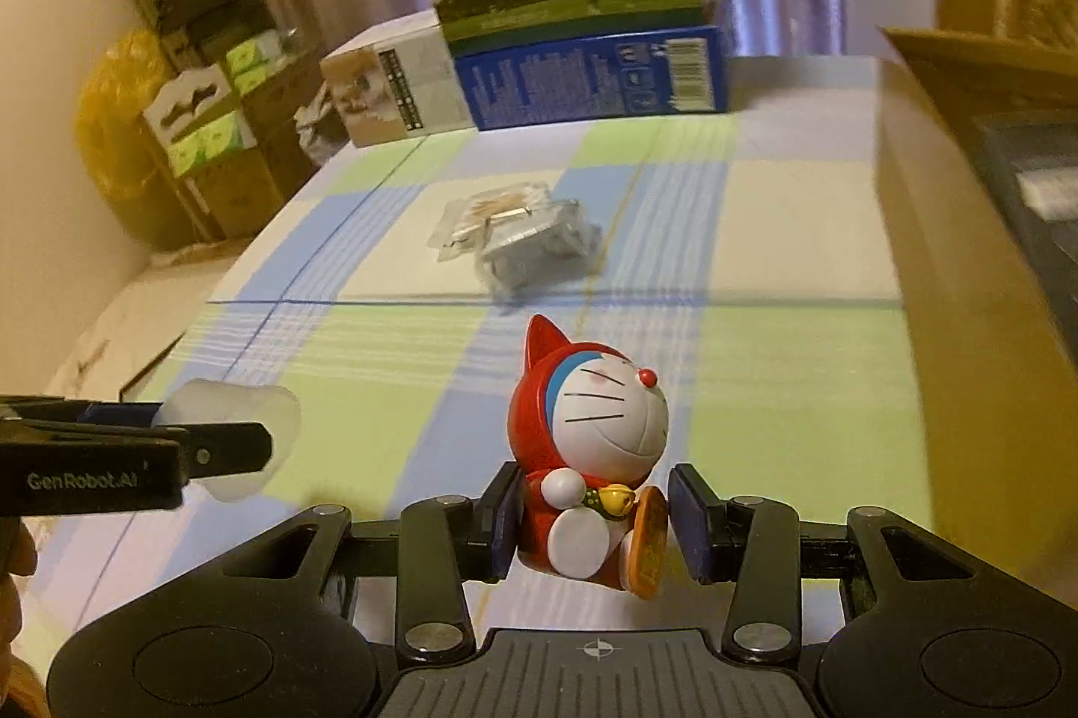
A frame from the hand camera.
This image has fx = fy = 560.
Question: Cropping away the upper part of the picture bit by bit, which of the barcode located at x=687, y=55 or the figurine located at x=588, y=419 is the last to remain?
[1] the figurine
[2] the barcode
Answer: [1]

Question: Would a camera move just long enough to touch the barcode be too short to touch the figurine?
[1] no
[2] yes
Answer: [1]

